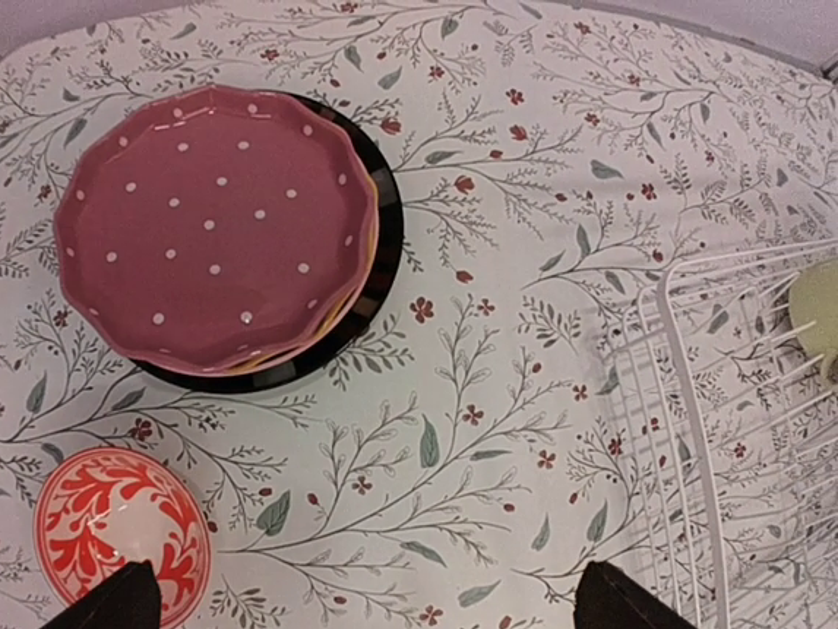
Relative to the gripper, how far over to the left or right is the white-and-red patterned bowl near column 111, row 508 in m?
=> 0.165m to the left
State the distance between the gripper fingertips and the dish rack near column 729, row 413. In m, please.
=> 0.391m
Estimate how much forward motion is left before the fingertips come level with the maroon dotted plate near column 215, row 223. In m, please.
=> 0.227m
